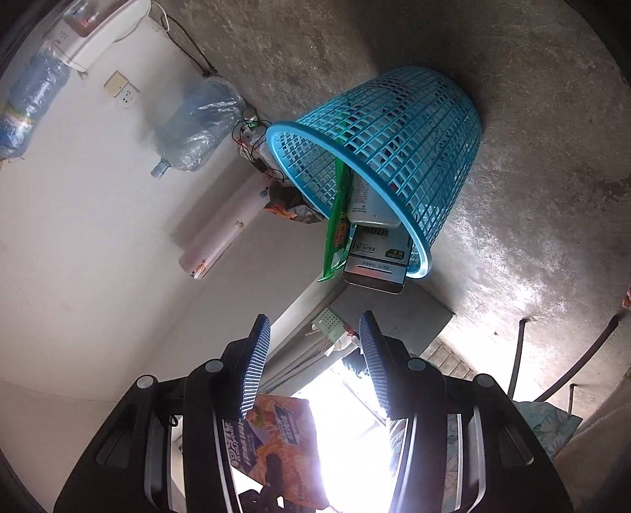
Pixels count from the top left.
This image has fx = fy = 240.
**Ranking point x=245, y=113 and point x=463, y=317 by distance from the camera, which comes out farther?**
point x=463, y=317

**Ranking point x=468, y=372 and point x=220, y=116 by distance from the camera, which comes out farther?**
point x=468, y=372

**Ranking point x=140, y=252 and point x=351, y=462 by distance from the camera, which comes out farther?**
point x=351, y=462

